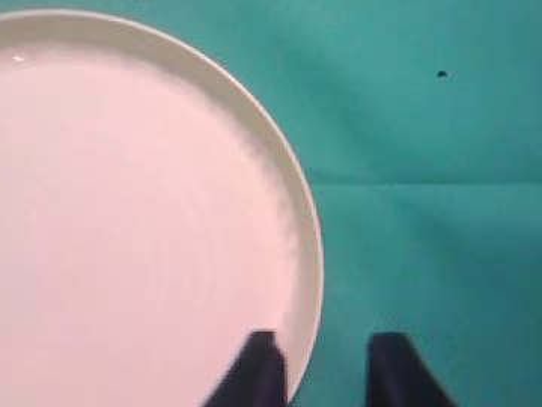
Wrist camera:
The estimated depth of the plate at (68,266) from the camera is 32.3 centimeters.
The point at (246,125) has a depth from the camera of 31.5 centimeters.
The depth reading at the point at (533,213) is 32.0 centimeters.
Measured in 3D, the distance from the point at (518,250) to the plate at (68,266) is 19.4 centimeters.
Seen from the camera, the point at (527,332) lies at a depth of 31.9 centimeters.
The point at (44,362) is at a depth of 32.3 centimeters.
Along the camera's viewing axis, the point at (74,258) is 32.3 centimeters out.
